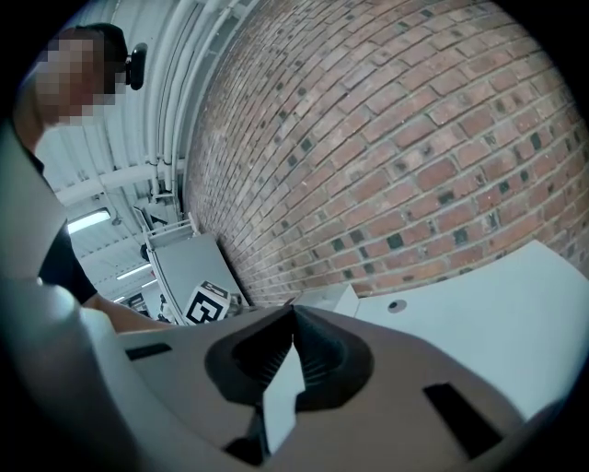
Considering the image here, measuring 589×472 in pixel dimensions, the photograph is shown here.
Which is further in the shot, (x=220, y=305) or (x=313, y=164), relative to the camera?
(x=313, y=164)

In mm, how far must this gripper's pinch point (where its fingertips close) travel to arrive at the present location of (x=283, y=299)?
796

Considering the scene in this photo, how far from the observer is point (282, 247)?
667 mm

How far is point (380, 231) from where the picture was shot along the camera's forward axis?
37.2cm

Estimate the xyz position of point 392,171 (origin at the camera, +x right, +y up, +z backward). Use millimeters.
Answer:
(252, 170, -302)

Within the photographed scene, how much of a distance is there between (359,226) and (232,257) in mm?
1073

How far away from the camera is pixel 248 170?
2.117ft

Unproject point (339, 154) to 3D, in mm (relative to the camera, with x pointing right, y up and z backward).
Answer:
(128, 248, -372)

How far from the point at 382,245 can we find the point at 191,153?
1.844 metres

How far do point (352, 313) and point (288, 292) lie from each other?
0.438m

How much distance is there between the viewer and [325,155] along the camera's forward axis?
39.9 cm

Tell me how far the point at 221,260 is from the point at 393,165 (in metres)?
1.268

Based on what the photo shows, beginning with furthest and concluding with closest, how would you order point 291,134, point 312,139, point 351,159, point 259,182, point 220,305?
point 259,182
point 291,134
point 312,139
point 351,159
point 220,305

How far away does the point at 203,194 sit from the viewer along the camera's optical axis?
45.65 inches

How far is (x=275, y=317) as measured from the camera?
0.282 feet

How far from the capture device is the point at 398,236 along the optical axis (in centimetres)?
34.2

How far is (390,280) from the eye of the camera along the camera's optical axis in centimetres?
39.1

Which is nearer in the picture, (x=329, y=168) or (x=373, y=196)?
(x=373, y=196)

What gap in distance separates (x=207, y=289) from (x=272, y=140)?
570mm

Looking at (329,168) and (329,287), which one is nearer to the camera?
(329,168)

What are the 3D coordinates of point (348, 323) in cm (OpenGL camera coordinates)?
(3.2, -5.4, -7.6)

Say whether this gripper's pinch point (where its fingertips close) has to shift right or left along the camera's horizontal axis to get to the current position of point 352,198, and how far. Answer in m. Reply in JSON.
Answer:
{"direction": "right", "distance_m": 0.178}

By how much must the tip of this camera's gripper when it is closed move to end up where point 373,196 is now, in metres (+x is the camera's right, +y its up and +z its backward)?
(0.224, 0.166, -0.250)

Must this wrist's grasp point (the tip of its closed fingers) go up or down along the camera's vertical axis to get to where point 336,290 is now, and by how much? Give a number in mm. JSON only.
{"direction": "down", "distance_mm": 142}

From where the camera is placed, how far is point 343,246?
18.32 inches

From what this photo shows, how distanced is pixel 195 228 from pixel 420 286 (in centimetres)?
197.5

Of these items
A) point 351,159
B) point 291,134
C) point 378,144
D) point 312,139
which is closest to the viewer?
point 378,144
